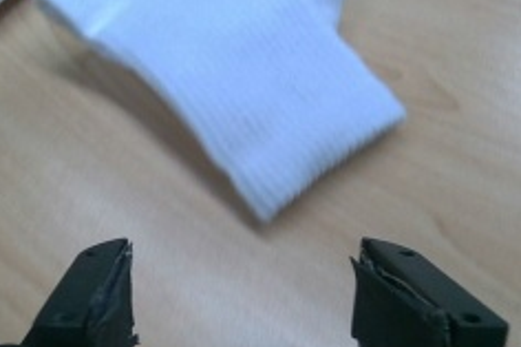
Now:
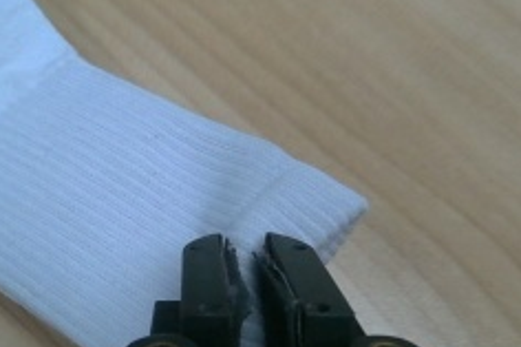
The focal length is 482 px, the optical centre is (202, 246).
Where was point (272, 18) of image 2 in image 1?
[18, 207]
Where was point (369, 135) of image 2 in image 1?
hidden
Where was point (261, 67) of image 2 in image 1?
[5, 265]
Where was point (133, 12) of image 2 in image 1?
out of view
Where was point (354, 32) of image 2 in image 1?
[96, 209]
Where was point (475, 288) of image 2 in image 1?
out of view
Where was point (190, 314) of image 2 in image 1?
on the gripper
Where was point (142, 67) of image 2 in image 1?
out of view
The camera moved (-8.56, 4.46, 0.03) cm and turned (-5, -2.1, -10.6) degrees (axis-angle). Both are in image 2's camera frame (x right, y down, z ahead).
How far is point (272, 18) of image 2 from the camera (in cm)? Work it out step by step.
In image 1: (18, 207)
Lens distortion: small
Without the rotation = (18, 207) rotated by (5, 2.1, 10.6) degrees = (50, 133)
Disparity in x = 50 - 272 = -222 px
Pixels from centre = 50 - 202 = -152 px
Depth = (focal length * move right - pixels from centre * move ahead) / disparity = (482 * (-8.56) - (-152) * 0.03) / (-222) = (-4125.92 - (-4.56)) / (-222) = -4121.36 / (-222) = 18.6 cm
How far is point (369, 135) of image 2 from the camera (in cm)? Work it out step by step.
In image 1: hidden, so can't triangulate
Estimated depth: about 16.4 cm
